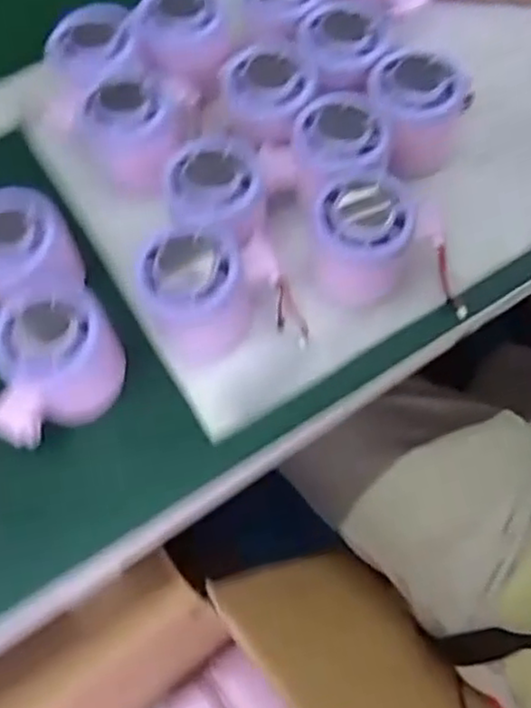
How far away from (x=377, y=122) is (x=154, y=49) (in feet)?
0.475

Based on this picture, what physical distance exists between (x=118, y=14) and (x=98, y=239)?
0.143 m

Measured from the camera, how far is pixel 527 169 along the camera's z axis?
446 millimetres

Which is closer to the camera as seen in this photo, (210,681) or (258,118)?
(258,118)

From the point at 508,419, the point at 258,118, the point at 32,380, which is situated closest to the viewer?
the point at 32,380

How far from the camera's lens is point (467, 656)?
503mm

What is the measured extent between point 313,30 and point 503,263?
181 mm

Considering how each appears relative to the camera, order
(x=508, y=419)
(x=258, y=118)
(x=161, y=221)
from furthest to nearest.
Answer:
(x=508, y=419) > (x=161, y=221) > (x=258, y=118)

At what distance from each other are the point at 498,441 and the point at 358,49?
298mm

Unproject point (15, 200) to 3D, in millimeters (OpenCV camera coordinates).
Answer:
(-138, -86, 408)

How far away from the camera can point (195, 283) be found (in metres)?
0.364

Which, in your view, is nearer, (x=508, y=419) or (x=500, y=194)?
(x=500, y=194)

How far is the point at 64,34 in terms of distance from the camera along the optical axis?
0.452 m

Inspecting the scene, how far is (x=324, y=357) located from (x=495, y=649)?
242 millimetres

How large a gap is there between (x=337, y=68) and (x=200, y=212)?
12.6 centimetres

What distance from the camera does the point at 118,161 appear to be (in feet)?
1.482

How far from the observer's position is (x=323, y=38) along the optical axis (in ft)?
1.422

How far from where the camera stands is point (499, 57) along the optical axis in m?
0.488

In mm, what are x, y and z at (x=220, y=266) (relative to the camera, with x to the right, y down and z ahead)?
(-22, -45, 367)

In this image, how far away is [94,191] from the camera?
1.527ft

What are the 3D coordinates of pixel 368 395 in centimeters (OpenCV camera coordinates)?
(5.9, 2.4, 40.8)

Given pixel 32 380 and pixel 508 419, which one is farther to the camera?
pixel 508 419

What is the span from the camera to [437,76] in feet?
1.368
